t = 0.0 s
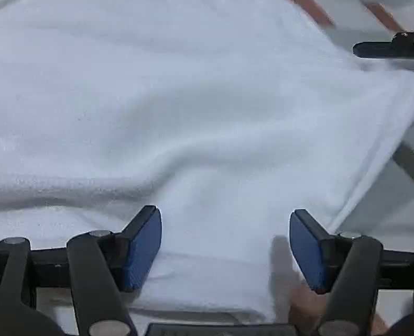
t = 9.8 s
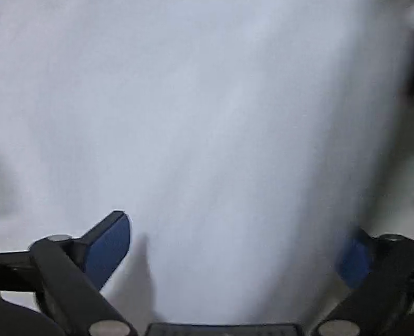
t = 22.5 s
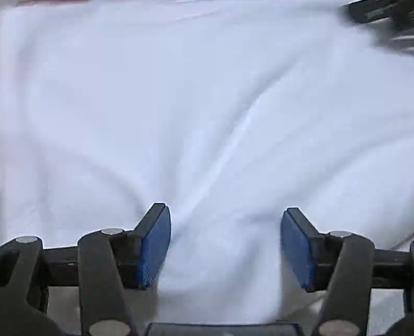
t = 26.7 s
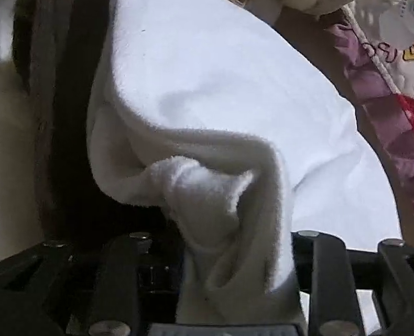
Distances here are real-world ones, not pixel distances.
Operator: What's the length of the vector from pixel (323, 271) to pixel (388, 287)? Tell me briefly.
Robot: The distance of pixel (323, 271) from pixel (388, 287) is about 0.6 in.
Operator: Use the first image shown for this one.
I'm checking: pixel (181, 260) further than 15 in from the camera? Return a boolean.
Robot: False
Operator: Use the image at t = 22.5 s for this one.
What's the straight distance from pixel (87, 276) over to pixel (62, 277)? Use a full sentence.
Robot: The direct distance between pixel (87, 276) and pixel (62, 277) works out to 0.6 in.
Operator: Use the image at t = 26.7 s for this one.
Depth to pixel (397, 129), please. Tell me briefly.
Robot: The picture puts pixel (397, 129) at a depth of 17.9 in.
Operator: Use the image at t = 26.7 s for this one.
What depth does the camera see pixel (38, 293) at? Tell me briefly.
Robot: The distance from the camera to pixel (38, 293) is 2.9 in.
